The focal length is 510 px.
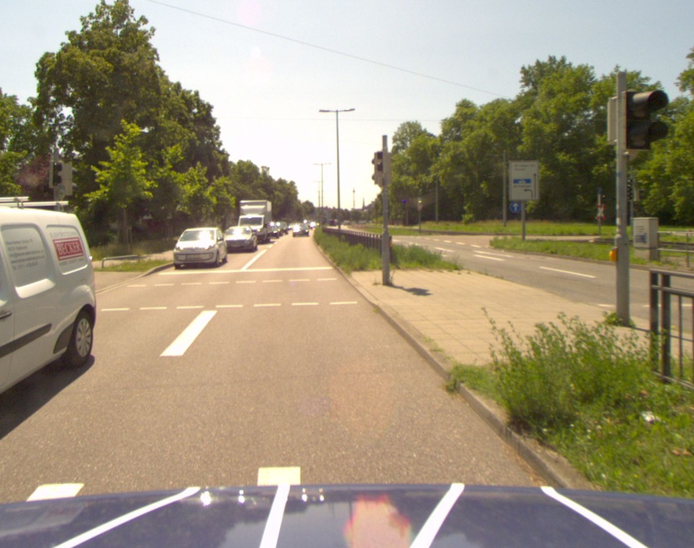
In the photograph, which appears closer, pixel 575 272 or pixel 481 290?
pixel 481 290

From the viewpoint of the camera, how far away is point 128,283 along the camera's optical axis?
14.5 metres

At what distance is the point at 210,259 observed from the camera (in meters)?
18.0

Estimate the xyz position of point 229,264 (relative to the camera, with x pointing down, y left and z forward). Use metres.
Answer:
(-0.39, 4.86, 20.29)

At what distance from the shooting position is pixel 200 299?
1121cm

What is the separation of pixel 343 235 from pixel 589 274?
14267 mm

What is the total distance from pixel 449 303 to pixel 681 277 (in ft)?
31.4

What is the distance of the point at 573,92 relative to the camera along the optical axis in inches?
3123

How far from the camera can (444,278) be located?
13421mm

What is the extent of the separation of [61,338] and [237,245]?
21973 mm

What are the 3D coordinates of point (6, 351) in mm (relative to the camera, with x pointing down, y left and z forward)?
(622, 2732, 3861)

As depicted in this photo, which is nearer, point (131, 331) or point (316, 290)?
point (131, 331)

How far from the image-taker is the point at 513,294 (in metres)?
10.9

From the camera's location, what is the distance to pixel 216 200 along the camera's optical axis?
3959cm

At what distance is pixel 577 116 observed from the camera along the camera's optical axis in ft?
252

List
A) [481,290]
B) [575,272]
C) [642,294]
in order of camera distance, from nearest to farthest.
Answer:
[481,290] → [642,294] → [575,272]

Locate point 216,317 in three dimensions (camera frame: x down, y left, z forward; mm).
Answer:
(763, 2379, 9058)

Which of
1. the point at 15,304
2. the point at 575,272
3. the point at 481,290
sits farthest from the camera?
the point at 575,272

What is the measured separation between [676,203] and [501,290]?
6183cm

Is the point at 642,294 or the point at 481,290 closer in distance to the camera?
the point at 481,290

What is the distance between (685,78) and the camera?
182ft

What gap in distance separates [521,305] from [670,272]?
9062 millimetres

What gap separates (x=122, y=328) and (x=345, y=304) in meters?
4.19
